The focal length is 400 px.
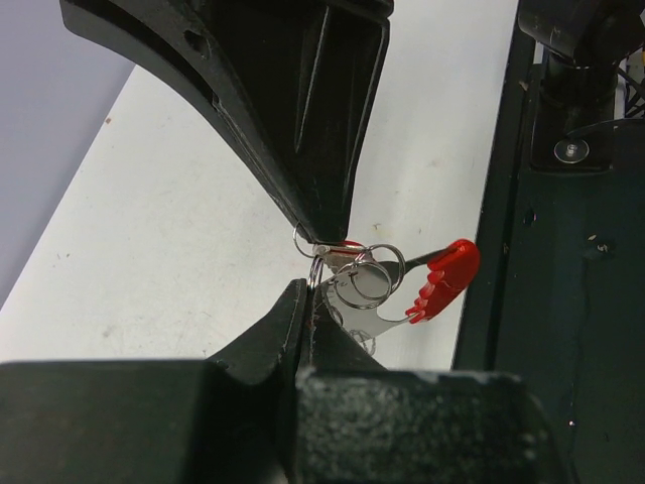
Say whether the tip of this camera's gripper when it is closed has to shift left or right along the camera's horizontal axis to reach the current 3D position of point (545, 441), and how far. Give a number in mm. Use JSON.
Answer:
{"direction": "right", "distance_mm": 22}

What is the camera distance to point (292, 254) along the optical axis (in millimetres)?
476

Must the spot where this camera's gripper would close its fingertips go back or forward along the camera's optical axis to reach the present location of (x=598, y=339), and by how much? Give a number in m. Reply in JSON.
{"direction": "forward", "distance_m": 0.178}

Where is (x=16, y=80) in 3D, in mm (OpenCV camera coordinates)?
(-492, -269, 635)

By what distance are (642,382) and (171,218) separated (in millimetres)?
563

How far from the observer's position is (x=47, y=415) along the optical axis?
0.031 meters

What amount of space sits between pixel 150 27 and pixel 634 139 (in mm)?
446

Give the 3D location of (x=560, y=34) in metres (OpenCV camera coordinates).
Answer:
(0.202, -0.178, 0.329)

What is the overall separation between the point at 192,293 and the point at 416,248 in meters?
0.286

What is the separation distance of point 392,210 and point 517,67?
23.3cm

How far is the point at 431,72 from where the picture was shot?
0.509m

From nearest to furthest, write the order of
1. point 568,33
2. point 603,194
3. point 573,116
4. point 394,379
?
1. point 394,379
2. point 568,33
3. point 603,194
4. point 573,116

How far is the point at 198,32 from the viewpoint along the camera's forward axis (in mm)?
110

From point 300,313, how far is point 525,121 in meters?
0.430

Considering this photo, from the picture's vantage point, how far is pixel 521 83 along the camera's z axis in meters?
0.458

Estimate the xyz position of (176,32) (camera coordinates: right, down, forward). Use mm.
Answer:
(-41, -62, 113)

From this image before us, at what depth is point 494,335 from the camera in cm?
36.1

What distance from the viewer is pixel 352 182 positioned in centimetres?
14.8

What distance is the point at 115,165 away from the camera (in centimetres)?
68.7

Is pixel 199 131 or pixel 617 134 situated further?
pixel 199 131

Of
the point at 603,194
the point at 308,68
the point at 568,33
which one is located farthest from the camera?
the point at 603,194

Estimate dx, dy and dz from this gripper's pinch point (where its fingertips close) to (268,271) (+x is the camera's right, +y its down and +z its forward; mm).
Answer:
(-57, 13, 329)

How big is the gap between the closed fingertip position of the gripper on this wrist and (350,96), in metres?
0.073

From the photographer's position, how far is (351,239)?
45.3 cm

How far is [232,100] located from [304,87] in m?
0.025

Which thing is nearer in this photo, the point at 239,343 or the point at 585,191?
the point at 239,343

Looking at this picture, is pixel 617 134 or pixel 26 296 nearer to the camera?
pixel 617 134
